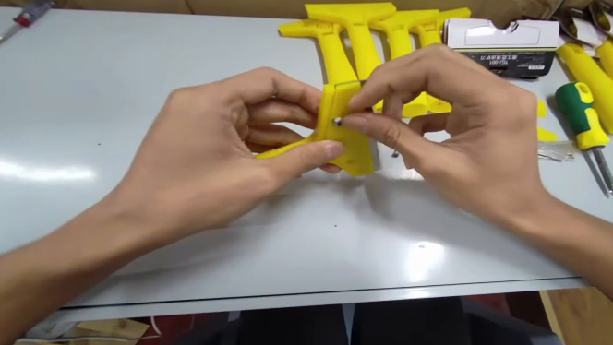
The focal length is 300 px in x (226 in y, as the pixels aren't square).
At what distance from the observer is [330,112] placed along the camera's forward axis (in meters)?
0.17

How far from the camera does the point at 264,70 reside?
16.3 centimetres

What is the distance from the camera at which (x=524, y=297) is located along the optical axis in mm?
898

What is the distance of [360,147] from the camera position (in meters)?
0.20

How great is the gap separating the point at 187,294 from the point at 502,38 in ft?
1.34

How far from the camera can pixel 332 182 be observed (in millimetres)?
246

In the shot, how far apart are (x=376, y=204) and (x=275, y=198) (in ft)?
0.26

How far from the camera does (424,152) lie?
14.5 cm

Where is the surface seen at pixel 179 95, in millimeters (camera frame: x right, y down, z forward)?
(-52, -43, 144)

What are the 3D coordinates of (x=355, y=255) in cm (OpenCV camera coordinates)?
(3.8, 8.3, 21.5)

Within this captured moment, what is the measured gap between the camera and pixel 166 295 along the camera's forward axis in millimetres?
218

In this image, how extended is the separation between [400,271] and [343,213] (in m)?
0.07

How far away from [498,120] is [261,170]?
0.11m

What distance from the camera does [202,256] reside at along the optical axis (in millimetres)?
223

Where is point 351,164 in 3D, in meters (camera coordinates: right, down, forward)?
(0.034, -0.007, 0.208)

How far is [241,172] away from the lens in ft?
0.48
